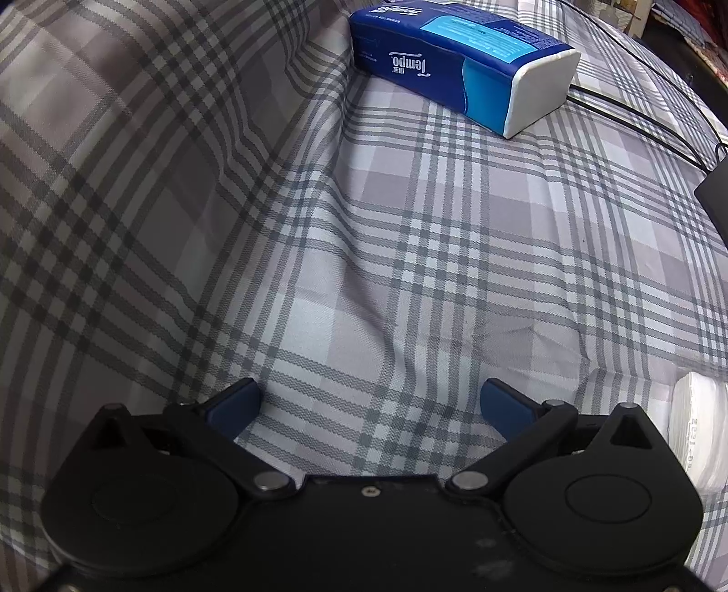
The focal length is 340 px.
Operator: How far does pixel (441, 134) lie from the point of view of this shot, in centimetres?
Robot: I'd say 20.0 cm.
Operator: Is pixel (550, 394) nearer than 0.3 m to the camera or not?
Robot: Yes
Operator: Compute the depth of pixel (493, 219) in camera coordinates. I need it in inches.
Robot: 6.6 in from the camera.
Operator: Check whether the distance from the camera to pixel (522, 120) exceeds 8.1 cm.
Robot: Yes
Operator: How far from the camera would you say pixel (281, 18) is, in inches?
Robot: Somewhere near 5.6 in.
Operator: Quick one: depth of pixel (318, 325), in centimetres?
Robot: Depth: 14.5 cm.
